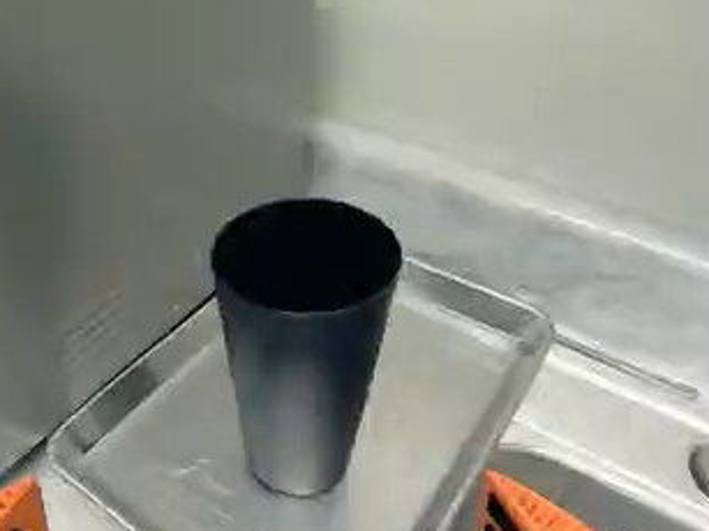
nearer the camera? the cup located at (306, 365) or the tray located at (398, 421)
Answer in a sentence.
Checking the cup located at (306, 365) against the tray located at (398, 421), the one with less depth is the cup.
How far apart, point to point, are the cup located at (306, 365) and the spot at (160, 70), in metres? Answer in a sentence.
As the crow flies, the cup located at (306, 365) to the spot at (160, 70) is 0.180 metres.
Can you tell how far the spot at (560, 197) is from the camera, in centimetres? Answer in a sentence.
The spot at (560, 197) is at a depth of 45.9 centimetres.
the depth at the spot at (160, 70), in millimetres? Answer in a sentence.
The depth of the spot at (160, 70) is 303 millimetres.
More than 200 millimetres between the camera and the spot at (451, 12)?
yep
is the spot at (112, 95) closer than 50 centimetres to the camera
yep
